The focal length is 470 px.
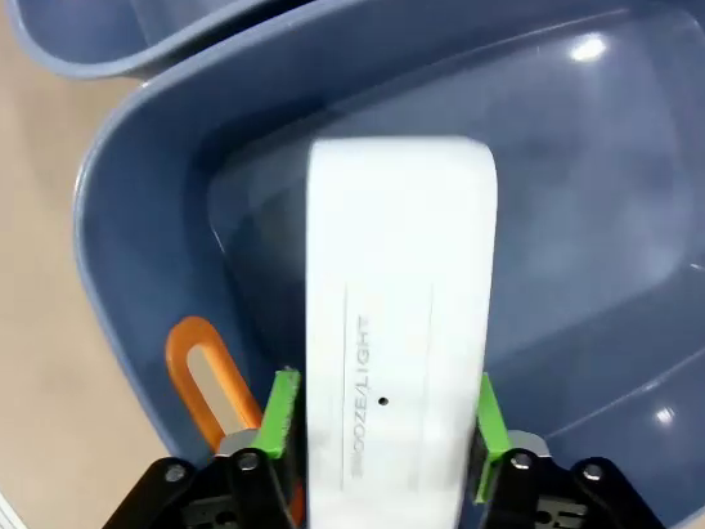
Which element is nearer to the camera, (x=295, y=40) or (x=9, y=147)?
(x=295, y=40)

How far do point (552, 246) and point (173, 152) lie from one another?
0.513 ft

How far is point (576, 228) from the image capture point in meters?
0.191

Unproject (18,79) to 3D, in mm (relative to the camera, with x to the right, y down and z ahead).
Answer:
(-175, -98, 186)

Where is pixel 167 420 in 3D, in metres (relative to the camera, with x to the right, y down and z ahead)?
(-0.048, 0.040, 0.111)

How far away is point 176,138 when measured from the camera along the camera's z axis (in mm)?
130

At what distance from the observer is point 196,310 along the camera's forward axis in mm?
148

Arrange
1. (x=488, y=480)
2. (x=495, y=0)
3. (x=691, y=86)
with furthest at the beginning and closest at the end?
1. (x=691, y=86)
2. (x=495, y=0)
3. (x=488, y=480)

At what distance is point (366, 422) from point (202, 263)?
88 mm

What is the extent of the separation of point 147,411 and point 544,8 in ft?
0.624

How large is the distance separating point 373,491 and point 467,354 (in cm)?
4.7

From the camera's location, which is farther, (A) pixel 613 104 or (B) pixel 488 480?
(A) pixel 613 104

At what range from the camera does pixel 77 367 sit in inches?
8.29

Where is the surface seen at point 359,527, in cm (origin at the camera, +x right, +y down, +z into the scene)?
(0.2, 7.7, 12.3)

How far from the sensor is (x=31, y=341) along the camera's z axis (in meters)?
0.209

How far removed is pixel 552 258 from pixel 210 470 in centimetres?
16.2

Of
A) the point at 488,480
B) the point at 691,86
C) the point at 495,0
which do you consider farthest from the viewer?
the point at 691,86

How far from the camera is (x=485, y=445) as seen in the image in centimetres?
10.7

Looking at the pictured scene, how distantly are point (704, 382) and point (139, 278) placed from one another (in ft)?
0.811

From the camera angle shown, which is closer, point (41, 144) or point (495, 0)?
point (495, 0)

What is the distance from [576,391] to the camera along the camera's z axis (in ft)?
0.667

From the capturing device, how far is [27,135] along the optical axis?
19.1 cm

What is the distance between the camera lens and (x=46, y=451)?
0.220 meters
